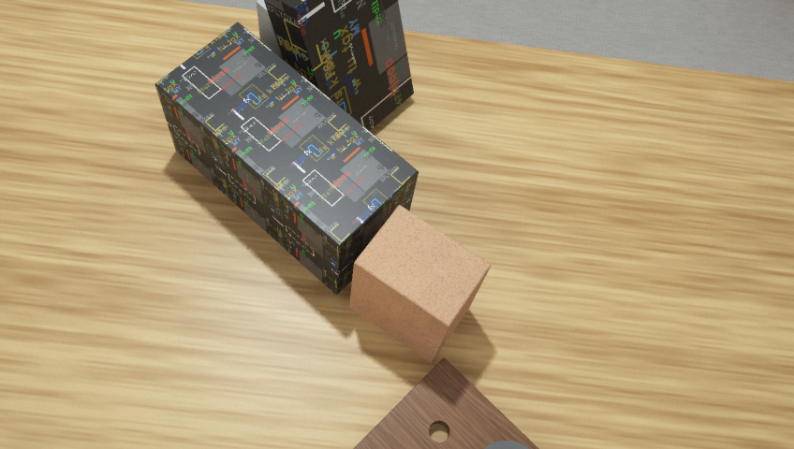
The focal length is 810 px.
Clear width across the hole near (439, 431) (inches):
0.6
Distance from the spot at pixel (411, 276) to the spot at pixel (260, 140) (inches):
5.4
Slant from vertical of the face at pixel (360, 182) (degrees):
90
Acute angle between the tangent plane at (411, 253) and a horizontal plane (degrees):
0
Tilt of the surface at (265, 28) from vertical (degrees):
0
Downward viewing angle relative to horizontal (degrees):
64
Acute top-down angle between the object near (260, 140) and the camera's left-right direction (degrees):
42
